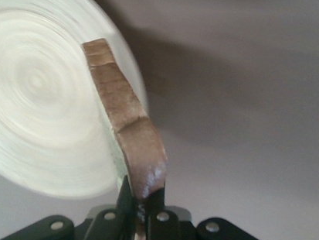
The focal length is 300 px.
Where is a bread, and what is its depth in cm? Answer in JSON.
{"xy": [129, 131], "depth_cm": 14.0}
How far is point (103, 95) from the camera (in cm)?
15.9
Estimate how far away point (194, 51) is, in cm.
30.7
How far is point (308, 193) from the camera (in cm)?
34.1
